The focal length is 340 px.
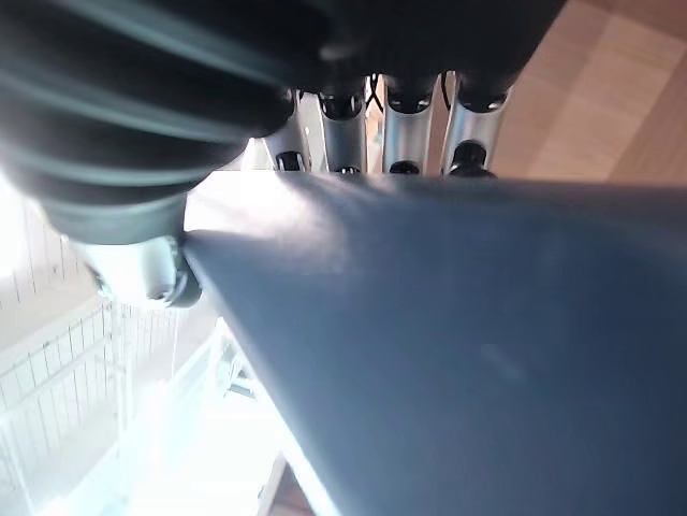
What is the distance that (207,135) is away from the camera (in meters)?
0.065

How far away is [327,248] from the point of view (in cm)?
8.4

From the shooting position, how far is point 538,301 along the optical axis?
0.200 feet

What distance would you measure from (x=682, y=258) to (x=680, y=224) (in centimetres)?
1.2

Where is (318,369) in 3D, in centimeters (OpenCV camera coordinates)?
(-0.2, 1.7, 6.2)

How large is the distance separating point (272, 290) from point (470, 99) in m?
0.081

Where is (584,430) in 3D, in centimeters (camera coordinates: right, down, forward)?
(3.5, 2.1, 4.6)

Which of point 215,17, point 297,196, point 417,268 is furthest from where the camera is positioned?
point 297,196

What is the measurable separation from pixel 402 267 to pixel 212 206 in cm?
6.8

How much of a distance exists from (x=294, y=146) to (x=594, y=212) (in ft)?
0.307

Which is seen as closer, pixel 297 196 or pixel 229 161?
pixel 229 161

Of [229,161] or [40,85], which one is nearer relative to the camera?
[40,85]

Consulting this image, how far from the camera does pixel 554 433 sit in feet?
0.153

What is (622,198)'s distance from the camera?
7.6cm

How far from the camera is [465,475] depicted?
0.153 feet

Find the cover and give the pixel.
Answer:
[462,344]

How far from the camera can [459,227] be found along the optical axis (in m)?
0.079

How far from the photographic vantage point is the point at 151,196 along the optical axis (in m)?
0.077
